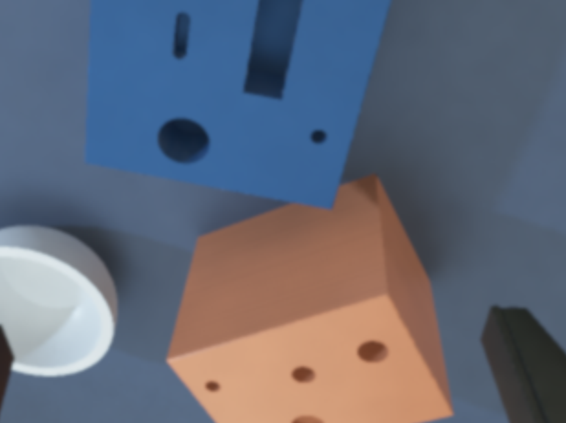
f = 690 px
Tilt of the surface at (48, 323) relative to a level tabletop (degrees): 54
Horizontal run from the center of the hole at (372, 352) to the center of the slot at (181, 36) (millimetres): 109
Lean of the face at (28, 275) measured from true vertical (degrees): 90
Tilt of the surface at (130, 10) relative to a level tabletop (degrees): 0
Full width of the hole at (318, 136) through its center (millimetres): 5
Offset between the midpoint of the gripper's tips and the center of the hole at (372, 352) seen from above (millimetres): 84
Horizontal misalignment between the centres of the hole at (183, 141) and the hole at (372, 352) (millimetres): 83
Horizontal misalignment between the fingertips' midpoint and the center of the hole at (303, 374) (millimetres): 91
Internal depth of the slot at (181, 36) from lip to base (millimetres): 7
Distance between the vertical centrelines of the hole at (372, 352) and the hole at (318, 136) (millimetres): 62
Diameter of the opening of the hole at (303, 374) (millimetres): 8
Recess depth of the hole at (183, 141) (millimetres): 20
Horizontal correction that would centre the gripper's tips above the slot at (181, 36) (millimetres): 32
